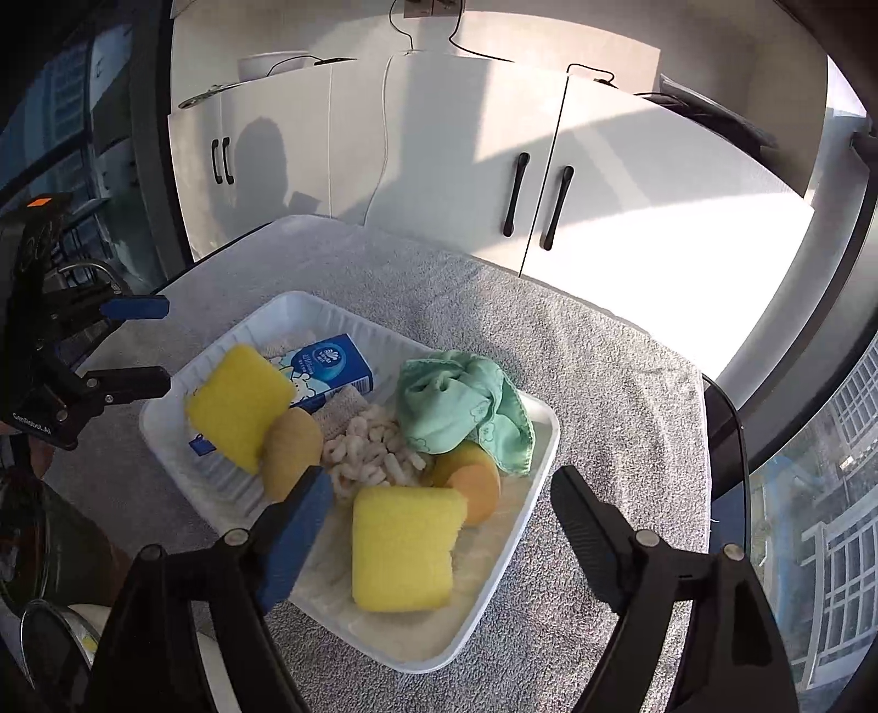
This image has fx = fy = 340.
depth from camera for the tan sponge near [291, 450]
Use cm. About 17.7 centimeters
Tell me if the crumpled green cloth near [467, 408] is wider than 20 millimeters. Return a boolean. True
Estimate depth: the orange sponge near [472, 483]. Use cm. About 18.2 centimeters
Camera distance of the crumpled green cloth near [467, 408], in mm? About 177 millimeters
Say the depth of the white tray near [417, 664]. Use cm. About 11.8 centimeters
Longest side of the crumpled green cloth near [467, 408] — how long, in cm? About 8.9 centimeters
